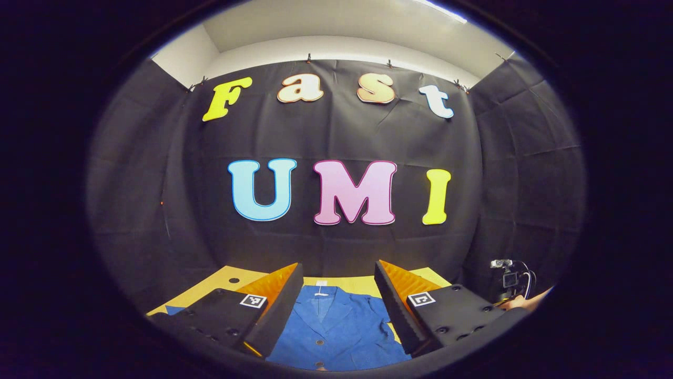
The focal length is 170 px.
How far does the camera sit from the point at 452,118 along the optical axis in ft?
2.283

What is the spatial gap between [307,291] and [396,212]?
58.2cm

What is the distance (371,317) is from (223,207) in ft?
2.820

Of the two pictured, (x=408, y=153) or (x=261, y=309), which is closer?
(x=261, y=309)

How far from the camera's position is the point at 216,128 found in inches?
25.56

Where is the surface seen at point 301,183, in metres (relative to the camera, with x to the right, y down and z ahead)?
(-0.155, -0.056, 0.717)

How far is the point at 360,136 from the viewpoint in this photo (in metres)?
0.700

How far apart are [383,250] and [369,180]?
397 mm

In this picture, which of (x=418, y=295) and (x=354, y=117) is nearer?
(x=418, y=295)

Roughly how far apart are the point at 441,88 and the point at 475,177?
0.645m

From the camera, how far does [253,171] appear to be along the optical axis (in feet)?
2.281

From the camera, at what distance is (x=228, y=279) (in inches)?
23.58

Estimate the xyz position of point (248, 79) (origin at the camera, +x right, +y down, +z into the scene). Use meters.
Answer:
(-0.492, -0.733, 0.625)

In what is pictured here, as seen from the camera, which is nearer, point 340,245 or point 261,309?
point 261,309

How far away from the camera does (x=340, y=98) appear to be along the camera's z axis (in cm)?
67.5

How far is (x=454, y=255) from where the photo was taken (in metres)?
0.791

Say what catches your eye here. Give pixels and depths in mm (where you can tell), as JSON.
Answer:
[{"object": "blue garment", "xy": [336, 329]}, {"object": "yellow bench", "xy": [223, 279], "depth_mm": 585}]

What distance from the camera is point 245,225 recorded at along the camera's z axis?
2.369 ft
